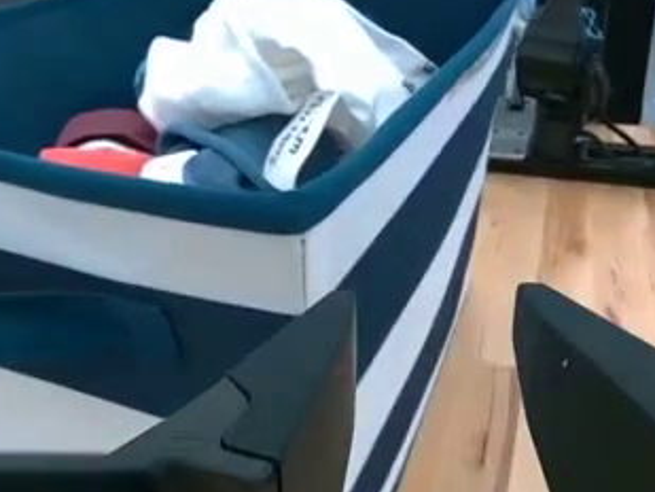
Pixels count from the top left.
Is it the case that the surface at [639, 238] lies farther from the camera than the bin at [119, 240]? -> yes
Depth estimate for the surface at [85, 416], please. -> 28 cm
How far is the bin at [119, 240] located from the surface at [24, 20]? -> 28 cm
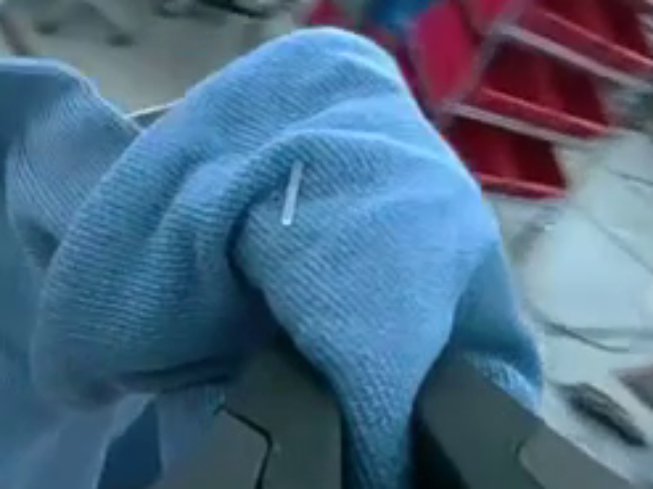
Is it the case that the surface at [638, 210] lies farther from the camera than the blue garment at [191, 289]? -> yes
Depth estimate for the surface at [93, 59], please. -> 333 cm
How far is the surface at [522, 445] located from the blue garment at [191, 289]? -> 5 cm
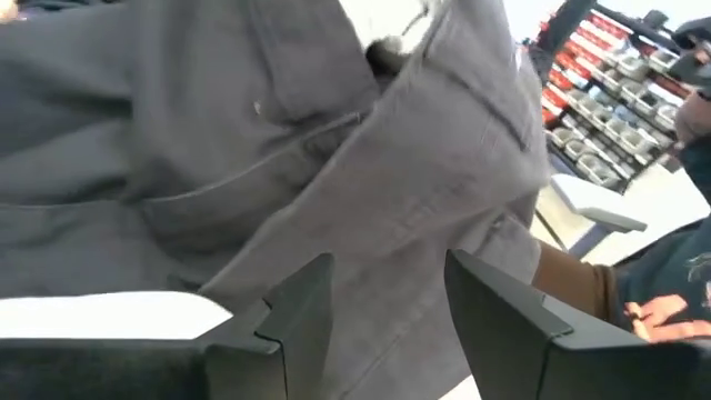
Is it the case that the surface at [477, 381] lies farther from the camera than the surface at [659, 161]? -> no
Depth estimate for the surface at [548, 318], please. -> 6 cm
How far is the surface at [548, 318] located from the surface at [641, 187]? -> 359 cm
